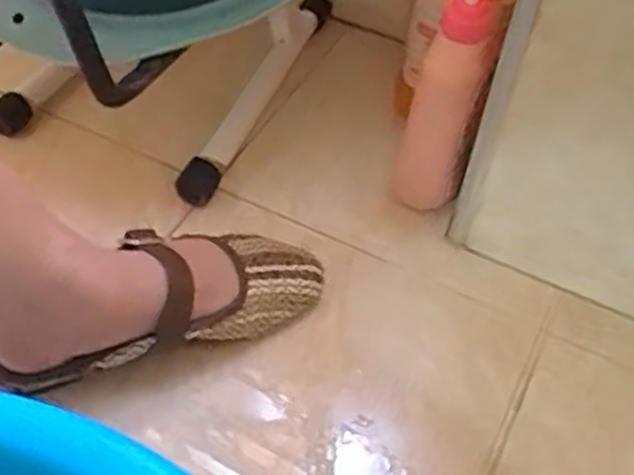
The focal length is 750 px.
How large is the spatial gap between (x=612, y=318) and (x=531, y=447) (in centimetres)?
12.8

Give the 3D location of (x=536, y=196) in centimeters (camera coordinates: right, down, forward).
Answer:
(15.7, -2.9, 53.8)

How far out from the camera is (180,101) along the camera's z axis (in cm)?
67.3

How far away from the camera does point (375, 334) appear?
0.561m

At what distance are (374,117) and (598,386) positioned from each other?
311 mm

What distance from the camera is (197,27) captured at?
0.550 m

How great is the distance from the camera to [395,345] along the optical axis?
55.6cm

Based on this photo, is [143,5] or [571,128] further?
[143,5]

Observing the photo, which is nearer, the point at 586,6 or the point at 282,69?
the point at 586,6

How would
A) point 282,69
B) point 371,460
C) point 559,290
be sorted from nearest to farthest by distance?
point 371,460 → point 559,290 → point 282,69

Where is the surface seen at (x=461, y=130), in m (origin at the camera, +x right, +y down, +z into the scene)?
(0.111, -0.082, 0.573)

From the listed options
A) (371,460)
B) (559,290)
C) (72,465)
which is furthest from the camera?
(559,290)

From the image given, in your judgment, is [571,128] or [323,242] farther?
[323,242]

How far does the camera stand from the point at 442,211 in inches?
24.63

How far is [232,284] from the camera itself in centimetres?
52.1

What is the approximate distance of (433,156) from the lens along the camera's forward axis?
1.976 feet

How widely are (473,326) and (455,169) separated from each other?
0.127 metres

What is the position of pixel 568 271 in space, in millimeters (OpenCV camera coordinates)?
(190, 26, 573)

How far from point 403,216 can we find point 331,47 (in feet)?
0.834

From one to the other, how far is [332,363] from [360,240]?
0.117 metres

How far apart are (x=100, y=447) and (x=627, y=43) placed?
0.368m

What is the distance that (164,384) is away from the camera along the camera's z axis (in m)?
0.519

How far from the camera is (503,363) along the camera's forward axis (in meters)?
0.544
